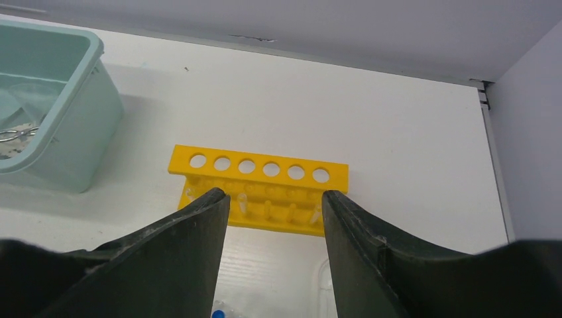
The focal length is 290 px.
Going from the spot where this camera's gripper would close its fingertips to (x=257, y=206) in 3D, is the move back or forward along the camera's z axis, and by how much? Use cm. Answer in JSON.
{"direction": "forward", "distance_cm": 27.1}

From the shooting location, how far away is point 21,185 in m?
0.43

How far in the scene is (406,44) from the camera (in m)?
0.55

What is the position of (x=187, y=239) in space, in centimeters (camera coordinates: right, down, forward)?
(-2.8, 2.5, 8.6)

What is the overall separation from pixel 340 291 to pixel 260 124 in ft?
1.35

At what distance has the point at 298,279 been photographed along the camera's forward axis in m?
0.39

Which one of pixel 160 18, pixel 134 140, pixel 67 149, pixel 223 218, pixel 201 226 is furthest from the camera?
pixel 160 18

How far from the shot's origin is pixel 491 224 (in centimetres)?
43.5

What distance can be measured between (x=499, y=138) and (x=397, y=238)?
1.920 ft

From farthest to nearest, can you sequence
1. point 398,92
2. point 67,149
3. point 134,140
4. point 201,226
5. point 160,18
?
point 160,18, point 398,92, point 134,140, point 67,149, point 201,226

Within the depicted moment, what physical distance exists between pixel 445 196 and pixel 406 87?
0.737 ft

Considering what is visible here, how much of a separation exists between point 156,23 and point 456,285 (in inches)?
27.62

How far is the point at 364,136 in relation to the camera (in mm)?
499

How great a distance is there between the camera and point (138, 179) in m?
0.45

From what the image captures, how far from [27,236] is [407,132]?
2.017 feet

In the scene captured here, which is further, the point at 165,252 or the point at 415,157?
the point at 415,157

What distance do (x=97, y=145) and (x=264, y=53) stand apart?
0.35m

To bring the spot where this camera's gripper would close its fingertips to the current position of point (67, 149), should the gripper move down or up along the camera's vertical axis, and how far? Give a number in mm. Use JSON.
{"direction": "up", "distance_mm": 29}

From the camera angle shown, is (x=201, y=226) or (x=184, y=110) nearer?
(x=201, y=226)

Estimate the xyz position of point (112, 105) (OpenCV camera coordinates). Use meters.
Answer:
(-0.266, -0.085, 0.455)

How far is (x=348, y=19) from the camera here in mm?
529

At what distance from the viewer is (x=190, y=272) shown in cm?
8.9

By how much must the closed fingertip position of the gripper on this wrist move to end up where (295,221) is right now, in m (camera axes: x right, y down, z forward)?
(0.027, 0.074, 0.263)

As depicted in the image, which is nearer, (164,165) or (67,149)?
(67,149)

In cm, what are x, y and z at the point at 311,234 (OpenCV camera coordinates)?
(4.7, 11.0, 41.2)

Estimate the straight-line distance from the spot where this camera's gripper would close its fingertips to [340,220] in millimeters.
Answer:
49

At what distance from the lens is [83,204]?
16.69 inches
